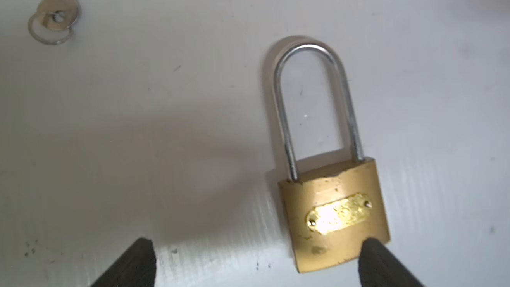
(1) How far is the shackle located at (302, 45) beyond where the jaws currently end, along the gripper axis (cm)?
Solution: About 8.9 cm along the axis.
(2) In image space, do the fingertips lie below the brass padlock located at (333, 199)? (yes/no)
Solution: Yes.
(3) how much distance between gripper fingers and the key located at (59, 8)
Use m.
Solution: approx 0.145 m
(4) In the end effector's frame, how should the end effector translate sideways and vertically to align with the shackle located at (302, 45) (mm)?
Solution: The gripper should go 27 mm right and 50 mm up.
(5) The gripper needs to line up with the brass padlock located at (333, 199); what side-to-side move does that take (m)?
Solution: Probably 0.041 m right.
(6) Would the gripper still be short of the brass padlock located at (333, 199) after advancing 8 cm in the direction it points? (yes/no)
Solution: No
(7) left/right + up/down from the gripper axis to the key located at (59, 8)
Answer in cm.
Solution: The in-plane displacement from the gripper axis to the key located at (59, 8) amounts to 10.0 cm left and 7.0 cm up.
